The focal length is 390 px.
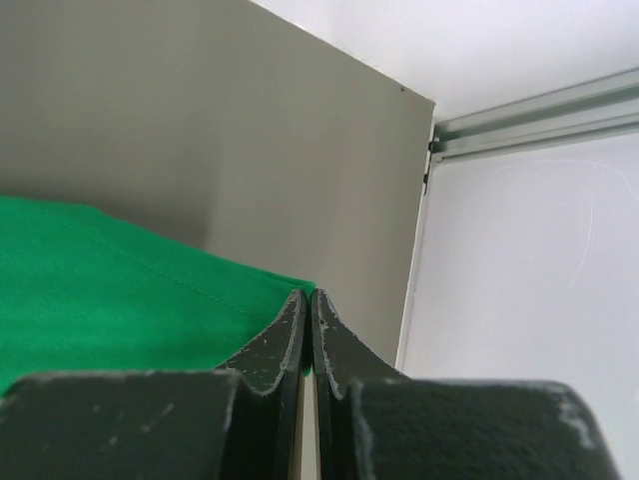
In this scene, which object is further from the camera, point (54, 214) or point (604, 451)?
point (54, 214)

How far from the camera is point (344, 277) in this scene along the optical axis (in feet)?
0.928

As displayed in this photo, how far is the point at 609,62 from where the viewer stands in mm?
243

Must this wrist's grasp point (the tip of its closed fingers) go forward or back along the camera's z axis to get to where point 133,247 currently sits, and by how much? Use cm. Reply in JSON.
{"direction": "forward", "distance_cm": 3.9}

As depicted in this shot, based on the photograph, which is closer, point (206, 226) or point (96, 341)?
point (96, 341)

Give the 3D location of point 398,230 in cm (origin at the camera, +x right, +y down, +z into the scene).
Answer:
(6.3, -1.0, 31.0)

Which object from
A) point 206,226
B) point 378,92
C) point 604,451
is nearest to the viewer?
point 604,451

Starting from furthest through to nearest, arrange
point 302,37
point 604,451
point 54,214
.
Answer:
1. point 302,37
2. point 54,214
3. point 604,451

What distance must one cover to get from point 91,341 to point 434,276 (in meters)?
0.283

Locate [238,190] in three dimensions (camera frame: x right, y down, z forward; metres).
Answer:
(-0.049, -0.032, 0.235)

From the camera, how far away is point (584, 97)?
0.265m

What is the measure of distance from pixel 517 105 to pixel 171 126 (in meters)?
0.258

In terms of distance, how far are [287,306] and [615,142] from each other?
26.6cm

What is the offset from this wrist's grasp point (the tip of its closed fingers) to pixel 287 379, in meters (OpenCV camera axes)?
(-0.002, 0.004, -0.081)

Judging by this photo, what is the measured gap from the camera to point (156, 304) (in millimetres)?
190

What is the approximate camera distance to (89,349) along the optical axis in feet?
0.595

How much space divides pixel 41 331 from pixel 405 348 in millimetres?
296

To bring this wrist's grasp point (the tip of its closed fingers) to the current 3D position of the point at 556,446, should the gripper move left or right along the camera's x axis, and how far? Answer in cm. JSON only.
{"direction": "right", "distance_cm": 2.2}

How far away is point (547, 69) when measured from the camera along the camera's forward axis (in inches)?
10.32

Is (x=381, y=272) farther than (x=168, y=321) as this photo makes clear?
Yes

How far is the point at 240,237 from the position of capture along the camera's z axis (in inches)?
9.35

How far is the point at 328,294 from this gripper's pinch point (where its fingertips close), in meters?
0.128

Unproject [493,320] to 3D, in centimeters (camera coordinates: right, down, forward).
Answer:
(14.0, 6.2, 31.3)

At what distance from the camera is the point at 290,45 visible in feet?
0.821

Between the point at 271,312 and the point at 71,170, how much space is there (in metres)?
0.119

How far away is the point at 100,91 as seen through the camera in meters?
0.193

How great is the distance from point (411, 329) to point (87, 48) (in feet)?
1.073
